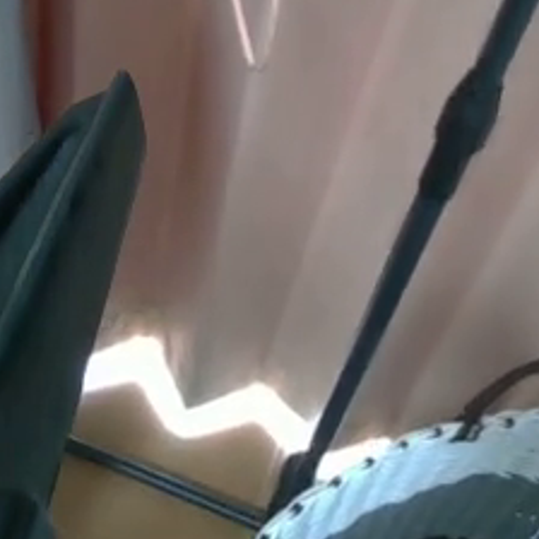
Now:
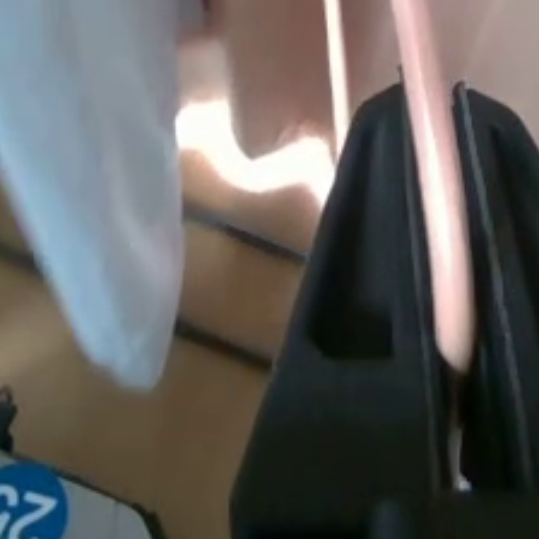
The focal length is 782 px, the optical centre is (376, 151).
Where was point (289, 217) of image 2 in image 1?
[120, 424]
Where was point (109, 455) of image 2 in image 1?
out of view
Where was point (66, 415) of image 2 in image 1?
out of view
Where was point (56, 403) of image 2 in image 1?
out of view
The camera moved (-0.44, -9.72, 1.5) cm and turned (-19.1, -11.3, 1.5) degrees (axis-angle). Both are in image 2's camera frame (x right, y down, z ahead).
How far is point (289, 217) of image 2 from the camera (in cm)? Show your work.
Match in image 1: (120, 424)
Lens distortion: small
Corrected for the turn = (120, 424) rotated by (19.1, 11.3, -1.5) degrees = (296, 151)
Parallax in y = 151 - 217 = -66 px
Pixels from centre = 151 - 151 = 0 px
Depth = (focal length × move down - pixels from centre × move ahead) / parallax = (782 × (-9.72) - 0 × 1.5) / (-66) = (-7601.04 - 0) / (-66) = -7601.04 / (-66) = 115.2 cm
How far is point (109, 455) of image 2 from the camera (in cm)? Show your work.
Match in image 1: out of view, so can't triangulate
Depth ≈ 96.3 cm
